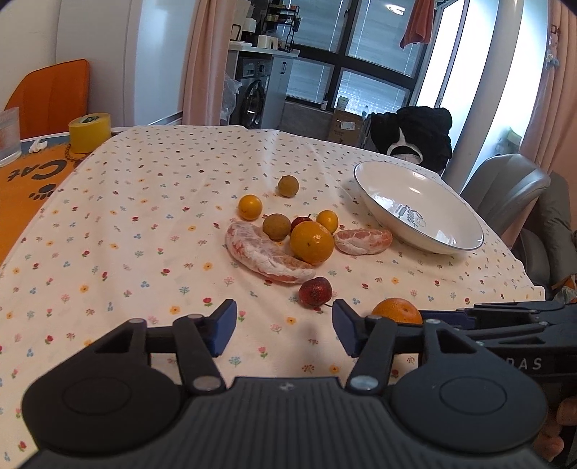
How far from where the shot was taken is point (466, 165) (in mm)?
1100

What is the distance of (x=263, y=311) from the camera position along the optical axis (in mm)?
192

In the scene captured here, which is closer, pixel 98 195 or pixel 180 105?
pixel 98 195

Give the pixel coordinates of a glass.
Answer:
(9,135)

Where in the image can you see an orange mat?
(32, 180)

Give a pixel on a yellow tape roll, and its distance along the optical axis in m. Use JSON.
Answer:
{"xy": [89, 132], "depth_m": 0.320}

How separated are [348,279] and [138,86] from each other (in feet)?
2.989

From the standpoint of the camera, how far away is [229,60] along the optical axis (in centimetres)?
126.7

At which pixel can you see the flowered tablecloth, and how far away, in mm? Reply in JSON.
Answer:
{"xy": [144, 202], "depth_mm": 260}

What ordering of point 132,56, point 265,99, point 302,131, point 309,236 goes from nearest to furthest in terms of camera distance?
point 309,236
point 132,56
point 265,99
point 302,131

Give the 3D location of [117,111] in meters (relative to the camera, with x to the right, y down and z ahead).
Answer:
(-0.592, -0.456, 0.727)

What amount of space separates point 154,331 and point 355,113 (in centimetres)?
290.0

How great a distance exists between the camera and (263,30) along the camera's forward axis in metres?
2.090

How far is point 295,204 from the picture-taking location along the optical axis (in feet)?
1.037

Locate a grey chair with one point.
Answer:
(505, 195)

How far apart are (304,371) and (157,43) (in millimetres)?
1040

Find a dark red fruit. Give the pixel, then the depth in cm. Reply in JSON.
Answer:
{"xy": [315, 291], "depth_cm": 19.4}

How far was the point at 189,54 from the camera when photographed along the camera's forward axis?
872 millimetres

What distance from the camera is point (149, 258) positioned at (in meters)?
0.207

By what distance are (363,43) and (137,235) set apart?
2821 millimetres

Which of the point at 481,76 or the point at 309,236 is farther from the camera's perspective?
the point at 481,76

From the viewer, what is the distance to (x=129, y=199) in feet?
0.854

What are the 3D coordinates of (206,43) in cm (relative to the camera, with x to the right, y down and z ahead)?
(-34.2, -84.7, 88.1)
